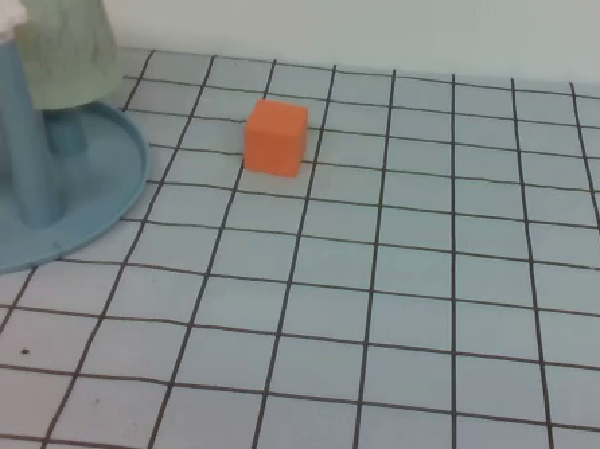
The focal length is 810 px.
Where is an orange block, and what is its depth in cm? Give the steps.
Location: (276, 128)
Opposite edges: (270, 172), (280, 102)
Span in pixels = sqrt((280 - 270)^2 + (172 - 102)^2) = 71 px
Real span ≈ 5.0 cm
Distance from the camera = focal length * real span / span in pixels = 810 * 5.0 / 71 = 57.0 cm
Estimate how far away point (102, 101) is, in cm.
60.4
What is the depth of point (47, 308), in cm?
45.3
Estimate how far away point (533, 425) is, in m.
0.428
